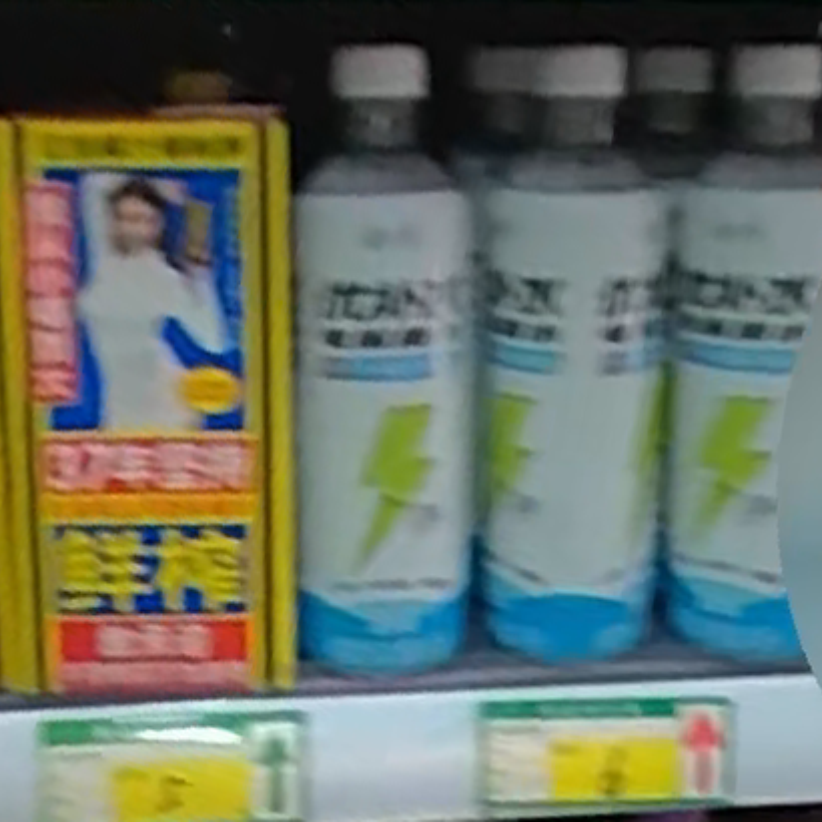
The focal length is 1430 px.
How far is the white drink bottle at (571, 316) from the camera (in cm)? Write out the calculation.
Endpoints: (579, 45), (571, 660)
Physical size ≈ 22.1 cm
Apparent size = √((579 - 571)² + (660 - 45)²) = 615 px
Distance = focal length · physical size / apparent size = 1430 · 22.1 / 615 = 51.4 cm
